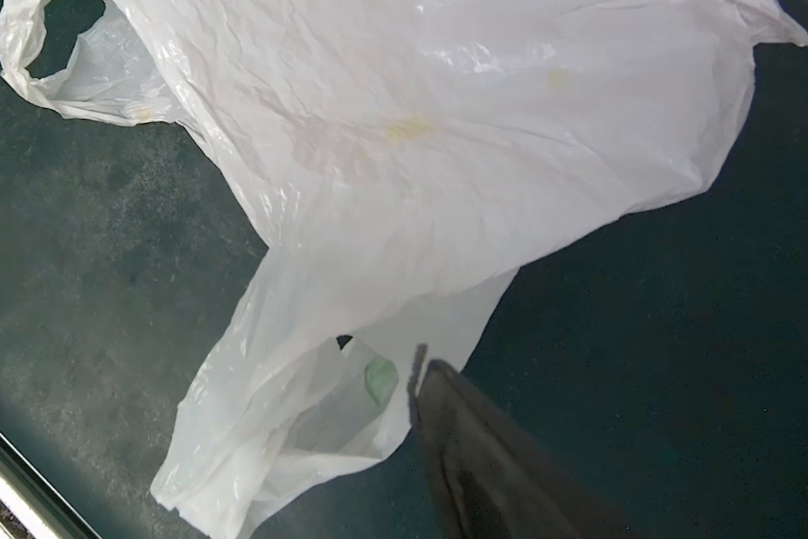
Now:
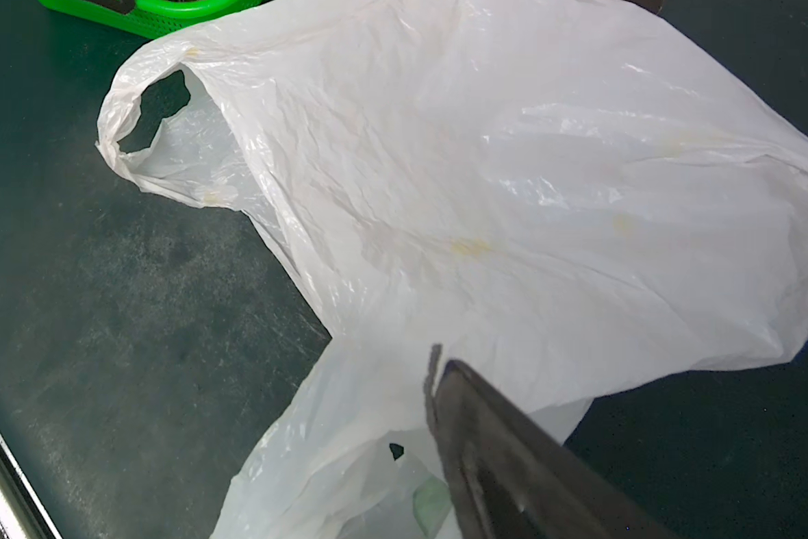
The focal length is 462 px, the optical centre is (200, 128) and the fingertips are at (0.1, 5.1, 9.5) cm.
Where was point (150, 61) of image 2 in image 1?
out of view
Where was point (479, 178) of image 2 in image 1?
[414, 52]
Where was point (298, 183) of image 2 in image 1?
[220, 89]
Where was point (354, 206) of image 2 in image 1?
[283, 104]
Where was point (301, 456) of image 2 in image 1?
[243, 375]
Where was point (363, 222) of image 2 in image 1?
[294, 120]
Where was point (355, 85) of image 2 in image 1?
out of view
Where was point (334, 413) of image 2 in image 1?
[272, 328]
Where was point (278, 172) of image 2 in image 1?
[196, 79]
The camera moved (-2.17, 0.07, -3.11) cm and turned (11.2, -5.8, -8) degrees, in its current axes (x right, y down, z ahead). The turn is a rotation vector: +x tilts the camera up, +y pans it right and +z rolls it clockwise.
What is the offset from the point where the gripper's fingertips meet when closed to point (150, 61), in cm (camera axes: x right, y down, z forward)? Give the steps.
Match in image 1: out of view, so can't triangulate
Depth ≈ 33.9 cm
Right of the camera ≈ -3.7 cm
Down from the camera ≈ -4.6 cm
From the fingertips = (right, down, depth) - fingertips = (-3.7, -4.6, 33.9) - (0.1, 5.1, 9.5) = (-3.8, -9.7, 24.4) cm
Is that point where the fingertips would close? no
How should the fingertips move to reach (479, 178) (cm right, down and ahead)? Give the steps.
Match in image 1: (414, 52)
Lens distortion: small
Without the rotation = (414, 52) rotated by (-11.2, 5.8, 8) degrees = (475, 176)
Disparity in x = 475 - 479 = -4 px, too small to triangulate
Depth ≈ 27.7 cm
Right of the camera ≈ 16.7 cm
Down from the camera ≈ 2.8 cm
From the fingertips = (right, down, depth) - fingertips = (16.7, 2.8, 27.7) - (0.1, 5.1, 9.5) = (16.6, -2.3, 18.2) cm
Is that point where the fingertips would close? no
